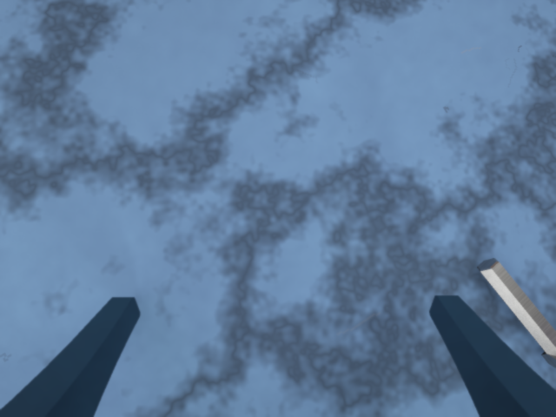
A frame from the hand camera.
1. Tell me the distance between the camera and the hex key at pixel (521, 307). Measure in cm.
11.0 centimetres.
2. What's the camera's distance to the point at (227, 167)? Measure in cm.
Its depth is about 11.7 centimetres.
3. So how far away from us is the point at (12, 44) in this picture? Measure in cm.
Around 11.8 centimetres.
4. What distance is the point at (107, 289) from the camera at? Measure in cm.
10.7 centimetres or so.
5. How far does the camera sit from the point at (429, 142)? Measure in cm.
12.5 centimetres or so.
6. What depth would a depth sensor at the camera report for the point at (400, 243)? Measure in cm.
Around 11.8 centimetres.
7. What's the distance to the point at (159, 13) from the camera position? Measure in cm.
It's about 12.5 centimetres away.
8. Need depth of the point at (226, 185) from the camera. Measure in cm.
Approximately 11.6 centimetres.
